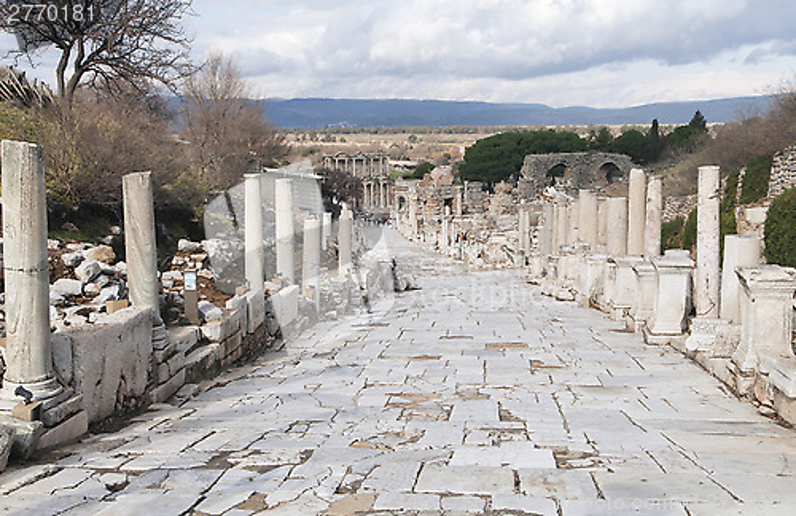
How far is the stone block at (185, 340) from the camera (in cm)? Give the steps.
Opposite edges: (169, 336), (201, 336)
True size ≈ 35.6 cm
Size in pixels = 201 − 169 = 32 px
Focal length ≈ 730 px
Distance from the camera = focal length × true size ÷ size in pixels = 730 × 35.6 ÷ 32 = 812.1 cm
